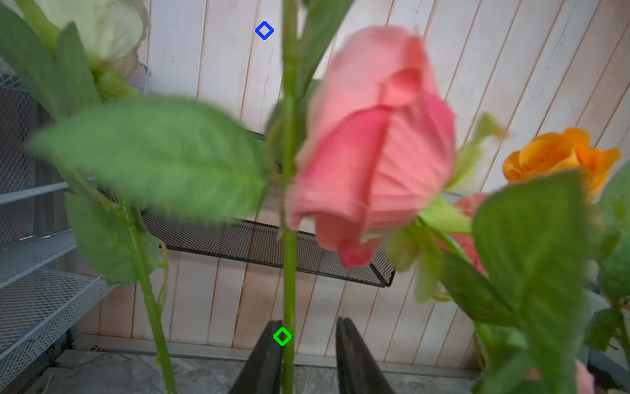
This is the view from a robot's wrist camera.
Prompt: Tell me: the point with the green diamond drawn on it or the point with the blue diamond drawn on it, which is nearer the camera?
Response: point with the green diamond drawn on it

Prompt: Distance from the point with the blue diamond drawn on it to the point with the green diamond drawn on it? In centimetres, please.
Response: 37.0

